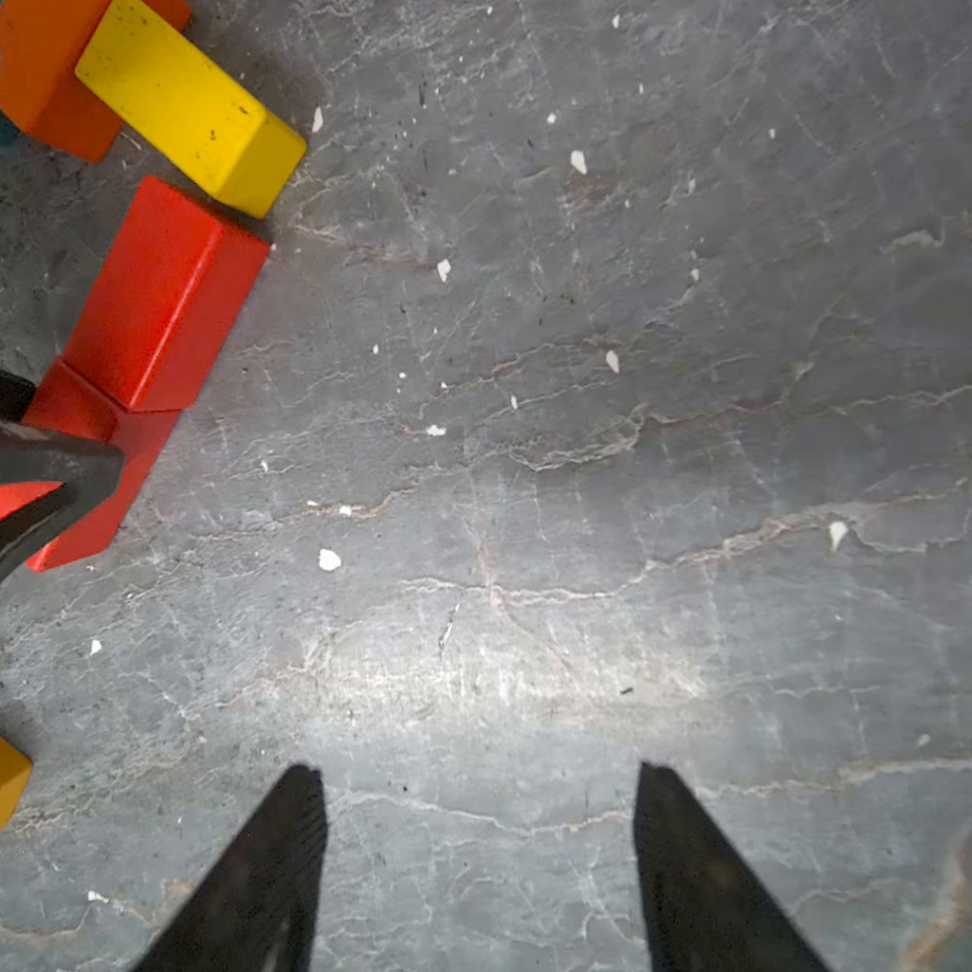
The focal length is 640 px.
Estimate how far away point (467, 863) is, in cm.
21.2
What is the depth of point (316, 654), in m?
0.218
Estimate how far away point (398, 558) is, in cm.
21.0
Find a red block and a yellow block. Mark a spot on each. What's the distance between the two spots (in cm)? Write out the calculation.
Red block: at (170, 293), depth: about 18.7 cm
Yellow block: at (201, 119), depth: about 18.2 cm
Offset in the image plane: about 4.7 cm
Depth offset = 18.7 - 18.2 = 0.5 cm
Distance = sqrt(offset in the image plane^2 + depth offset^2) = sqrt(4.7^2 + 0.5^2) = 4.7 cm
